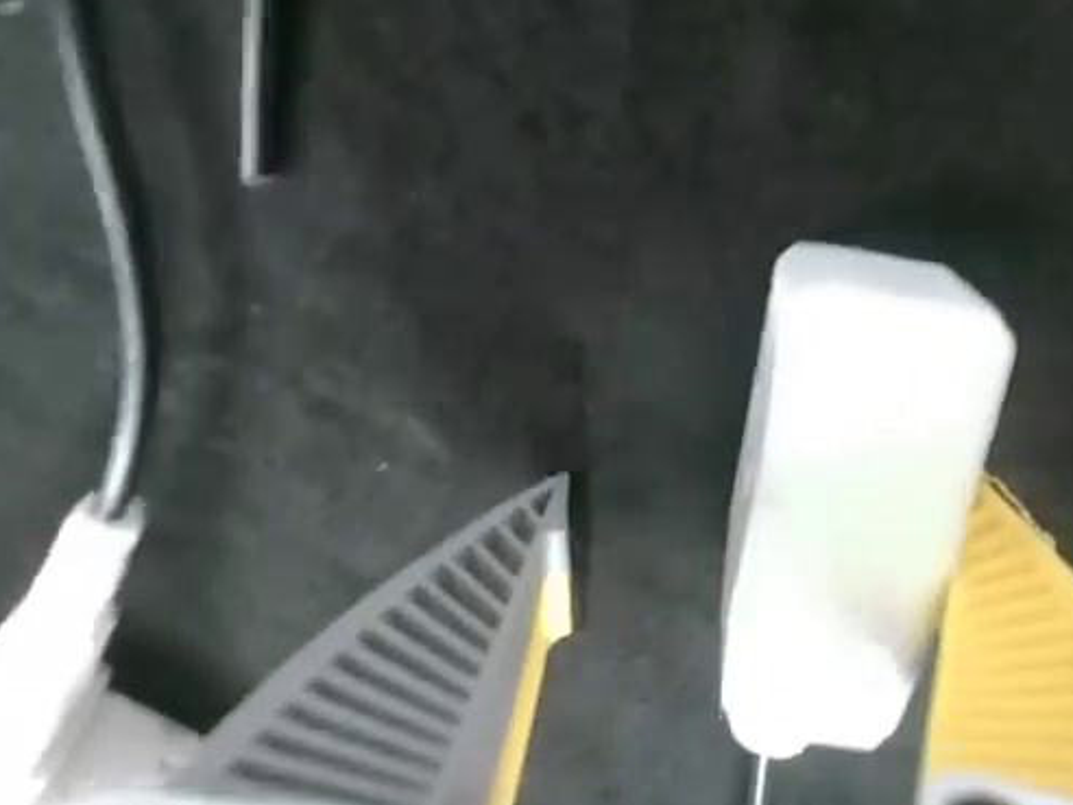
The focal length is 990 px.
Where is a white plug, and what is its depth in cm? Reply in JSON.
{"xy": [882, 376], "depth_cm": 9.6}
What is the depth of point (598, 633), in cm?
14.0
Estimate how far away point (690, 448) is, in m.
0.127
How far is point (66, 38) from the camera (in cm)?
11.0
